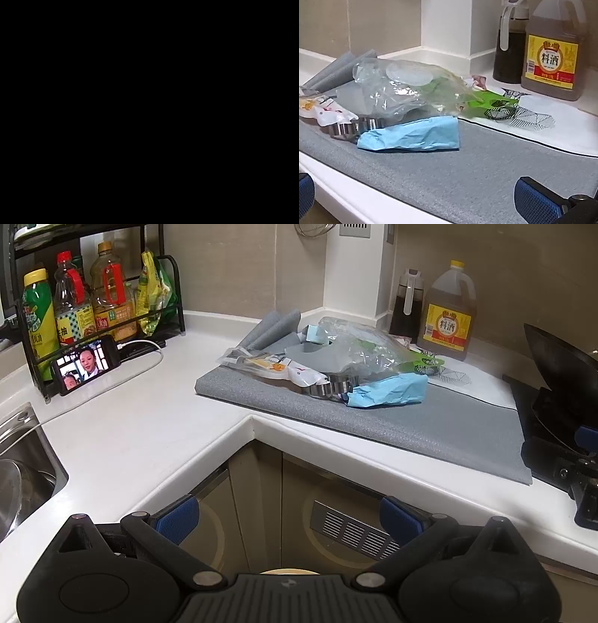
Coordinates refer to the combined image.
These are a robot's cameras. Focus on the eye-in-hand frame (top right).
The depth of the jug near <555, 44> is 589 millimeters.
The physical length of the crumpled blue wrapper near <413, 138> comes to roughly 137 millimeters.
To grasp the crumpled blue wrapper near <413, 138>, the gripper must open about 38 millimeters.
